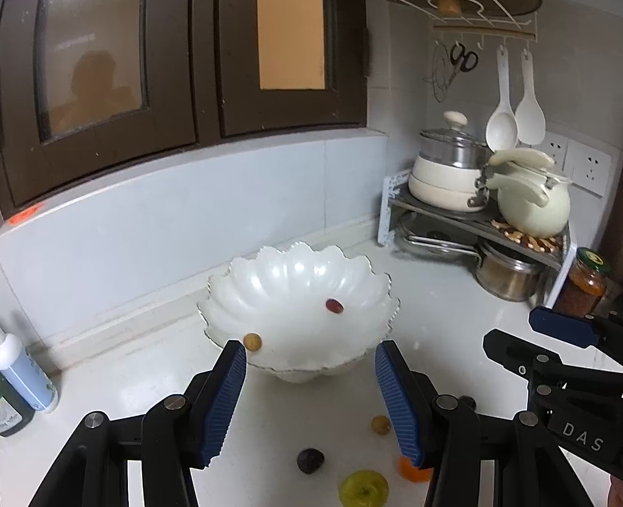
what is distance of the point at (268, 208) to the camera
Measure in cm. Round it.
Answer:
51
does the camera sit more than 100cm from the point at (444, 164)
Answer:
no
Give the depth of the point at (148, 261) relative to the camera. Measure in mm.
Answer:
406
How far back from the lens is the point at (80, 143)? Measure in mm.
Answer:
319
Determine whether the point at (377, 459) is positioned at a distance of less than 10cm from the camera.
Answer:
no
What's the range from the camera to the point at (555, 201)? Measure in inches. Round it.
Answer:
15
